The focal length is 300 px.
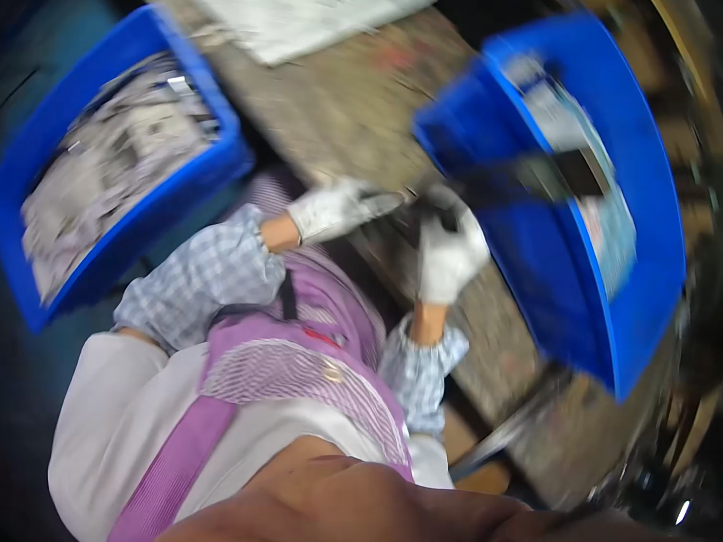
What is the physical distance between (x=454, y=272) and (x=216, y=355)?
23.6 cm

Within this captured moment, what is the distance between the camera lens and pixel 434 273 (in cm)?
28.7

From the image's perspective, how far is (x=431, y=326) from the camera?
0.323 m

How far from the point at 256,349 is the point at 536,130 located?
321 mm

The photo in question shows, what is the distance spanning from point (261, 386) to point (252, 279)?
10.8cm

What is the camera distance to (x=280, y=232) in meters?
0.293

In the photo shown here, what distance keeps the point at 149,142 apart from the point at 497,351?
0.697 metres

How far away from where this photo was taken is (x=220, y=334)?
27.2 centimetres

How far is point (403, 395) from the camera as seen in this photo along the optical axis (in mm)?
382

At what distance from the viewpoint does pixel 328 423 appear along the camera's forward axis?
0.245m

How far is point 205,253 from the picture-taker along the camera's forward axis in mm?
285

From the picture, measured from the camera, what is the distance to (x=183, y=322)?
0.284 metres

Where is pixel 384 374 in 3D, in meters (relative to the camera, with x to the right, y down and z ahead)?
(0.032, 0.138, 0.385)

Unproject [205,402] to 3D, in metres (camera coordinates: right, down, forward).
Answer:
(-0.119, 0.099, 0.190)

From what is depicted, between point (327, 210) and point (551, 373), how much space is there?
56.2 centimetres

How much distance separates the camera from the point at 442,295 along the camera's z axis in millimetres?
300

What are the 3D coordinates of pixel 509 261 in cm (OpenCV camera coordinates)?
(22.9, -1.6, 42.6)

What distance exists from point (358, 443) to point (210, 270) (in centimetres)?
22.5
